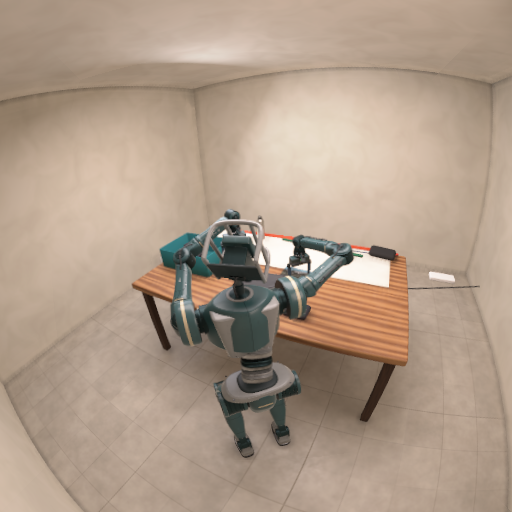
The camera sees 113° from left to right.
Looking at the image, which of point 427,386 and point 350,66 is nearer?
point 427,386

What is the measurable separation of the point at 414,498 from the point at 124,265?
363.3 cm

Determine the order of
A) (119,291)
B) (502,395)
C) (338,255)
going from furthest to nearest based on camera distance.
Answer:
(119,291) → (502,395) → (338,255)

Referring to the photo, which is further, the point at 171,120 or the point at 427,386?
the point at 171,120

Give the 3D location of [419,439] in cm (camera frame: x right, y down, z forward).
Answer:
(109.1, 122.5, 118.7)

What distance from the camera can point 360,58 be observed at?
202.7 cm

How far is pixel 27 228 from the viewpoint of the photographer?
5.936ft

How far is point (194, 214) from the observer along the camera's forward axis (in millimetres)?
4118

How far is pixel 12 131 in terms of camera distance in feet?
4.70

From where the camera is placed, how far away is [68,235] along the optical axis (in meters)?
2.25

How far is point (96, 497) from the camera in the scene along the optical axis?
0.91m

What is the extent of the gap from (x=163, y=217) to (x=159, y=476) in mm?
3144

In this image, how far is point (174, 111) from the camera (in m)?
3.25

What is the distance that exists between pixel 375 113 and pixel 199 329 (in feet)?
9.99

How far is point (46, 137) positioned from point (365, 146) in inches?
140.00

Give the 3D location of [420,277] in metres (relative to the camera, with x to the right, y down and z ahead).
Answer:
(2.119, 0.277, 2.885)

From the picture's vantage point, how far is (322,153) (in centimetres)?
310.4

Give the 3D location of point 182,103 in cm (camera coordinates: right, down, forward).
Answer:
(-110.3, -228.9, 333.9)

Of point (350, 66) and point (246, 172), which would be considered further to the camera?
point (246, 172)

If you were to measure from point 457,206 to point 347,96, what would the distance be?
192.9 centimetres

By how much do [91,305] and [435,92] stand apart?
15.591ft

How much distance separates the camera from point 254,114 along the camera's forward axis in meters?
3.25

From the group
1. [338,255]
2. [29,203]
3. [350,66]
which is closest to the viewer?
[338,255]
